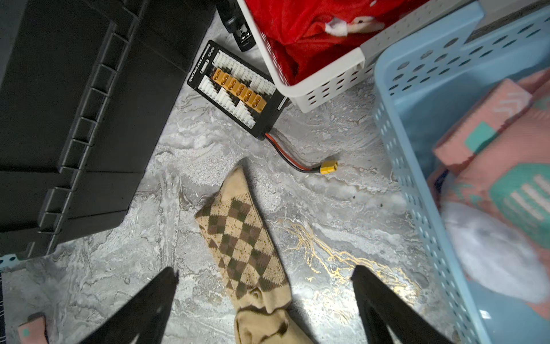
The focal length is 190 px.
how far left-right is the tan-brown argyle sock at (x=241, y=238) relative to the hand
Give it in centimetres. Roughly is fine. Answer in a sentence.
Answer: The left/right displacement of the tan-brown argyle sock at (x=241, y=238) relative to the tool tip is 4 cm left.
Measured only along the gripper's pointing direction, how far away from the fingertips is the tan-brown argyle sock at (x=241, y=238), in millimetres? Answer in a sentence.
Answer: The axial distance from the jaws to the tan-brown argyle sock at (x=241, y=238) is 122 mm.
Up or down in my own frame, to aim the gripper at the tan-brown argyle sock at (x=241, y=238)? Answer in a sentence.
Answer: In the end effector's frame, the vertical direction toward the tan-brown argyle sock at (x=241, y=238) is down.
